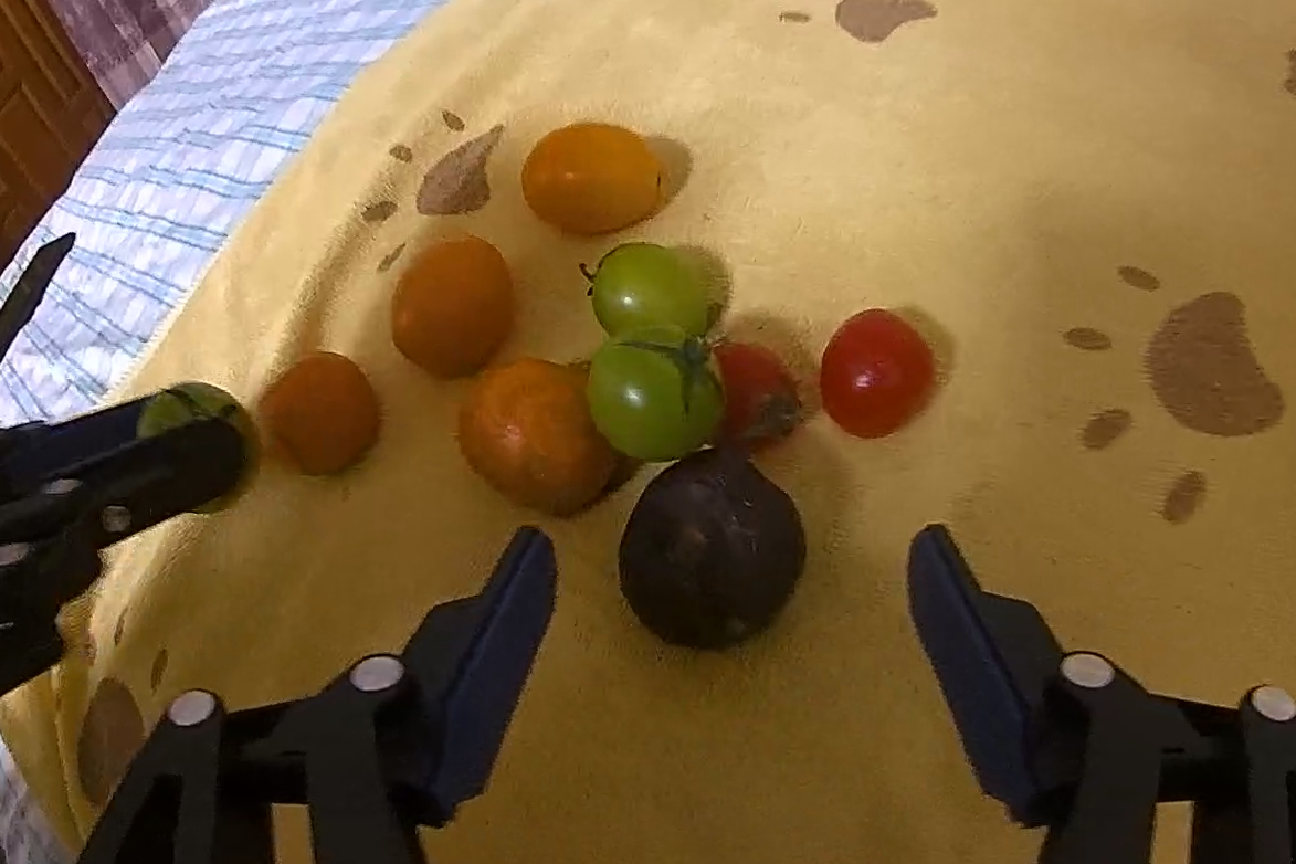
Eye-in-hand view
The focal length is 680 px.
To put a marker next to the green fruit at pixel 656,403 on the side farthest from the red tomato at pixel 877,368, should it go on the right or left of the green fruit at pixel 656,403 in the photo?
left
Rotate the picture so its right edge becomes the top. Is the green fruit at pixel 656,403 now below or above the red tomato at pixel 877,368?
below
